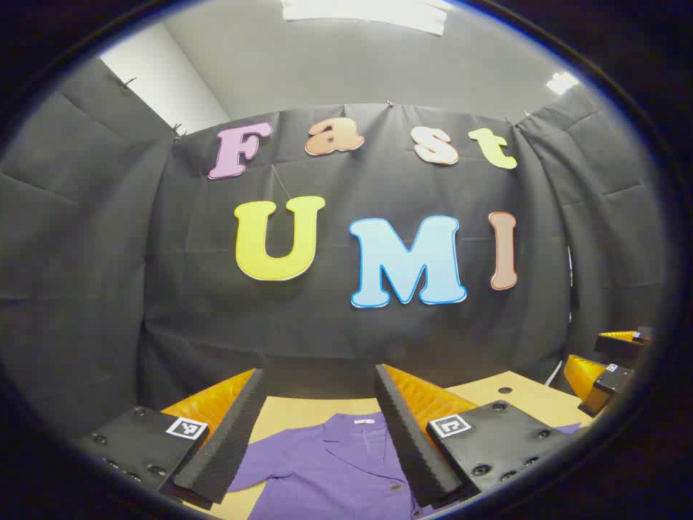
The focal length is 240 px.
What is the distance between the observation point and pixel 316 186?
887 millimetres

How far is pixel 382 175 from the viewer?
34.04 inches

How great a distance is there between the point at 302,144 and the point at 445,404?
1163 mm

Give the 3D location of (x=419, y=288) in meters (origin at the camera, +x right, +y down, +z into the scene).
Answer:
(0.245, 0.106, 0.734)

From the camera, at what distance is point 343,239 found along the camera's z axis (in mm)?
806

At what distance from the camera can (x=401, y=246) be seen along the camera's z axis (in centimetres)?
76.6

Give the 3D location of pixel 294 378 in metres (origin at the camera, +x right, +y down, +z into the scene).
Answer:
(-0.171, 0.478, 0.701)

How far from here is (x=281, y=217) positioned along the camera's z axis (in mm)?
860

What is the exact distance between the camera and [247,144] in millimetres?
992

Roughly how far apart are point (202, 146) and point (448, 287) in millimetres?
1483

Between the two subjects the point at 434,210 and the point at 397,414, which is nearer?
the point at 397,414

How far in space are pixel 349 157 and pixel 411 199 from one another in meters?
0.34

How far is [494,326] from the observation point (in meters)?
0.73

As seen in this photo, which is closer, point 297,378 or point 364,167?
point 297,378

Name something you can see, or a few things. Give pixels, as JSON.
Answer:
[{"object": "tan table", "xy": [512, 393]}, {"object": "purple buttoned shirt", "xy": [331, 462]}]

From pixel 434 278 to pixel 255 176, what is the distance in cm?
89.0

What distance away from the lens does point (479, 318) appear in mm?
724

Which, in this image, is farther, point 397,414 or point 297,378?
point 297,378
